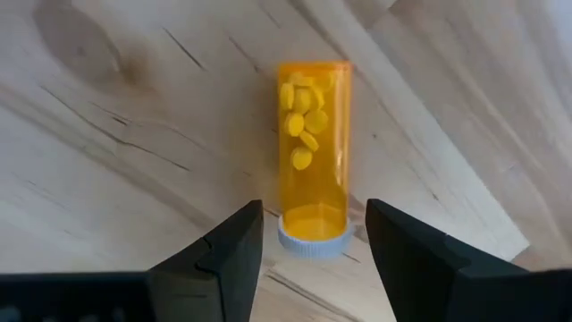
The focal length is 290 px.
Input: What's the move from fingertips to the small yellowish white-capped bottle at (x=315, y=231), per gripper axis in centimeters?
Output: left 0.2 / down 0.5 / back 0.6
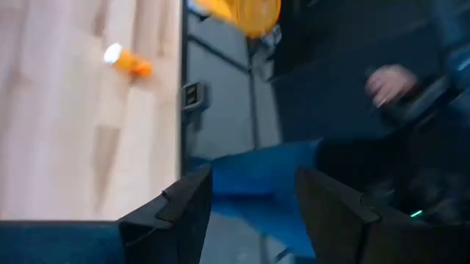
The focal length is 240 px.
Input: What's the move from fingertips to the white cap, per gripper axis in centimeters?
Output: left 18.4 / up 5.3 / forward 25.9
